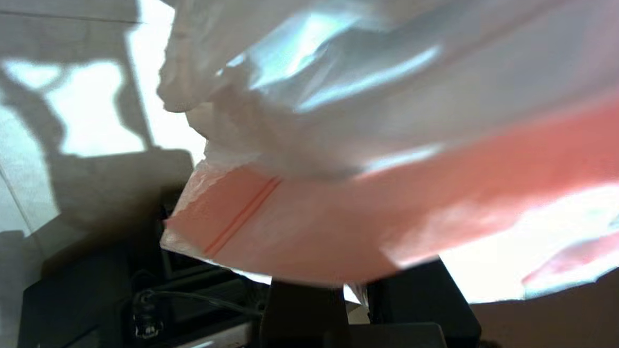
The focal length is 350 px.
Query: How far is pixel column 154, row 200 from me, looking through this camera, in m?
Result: Somewhere near 0.553 m.
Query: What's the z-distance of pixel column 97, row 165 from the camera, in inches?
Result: Approximately 18.1 in.
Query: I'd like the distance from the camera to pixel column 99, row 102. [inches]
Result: It's about 15.7 in away.
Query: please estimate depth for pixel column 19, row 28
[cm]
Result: About 31.8 cm from the camera.
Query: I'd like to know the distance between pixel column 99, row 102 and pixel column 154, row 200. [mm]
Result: It comes to 199 mm.
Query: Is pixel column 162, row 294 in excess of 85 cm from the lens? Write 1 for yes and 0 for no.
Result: 0
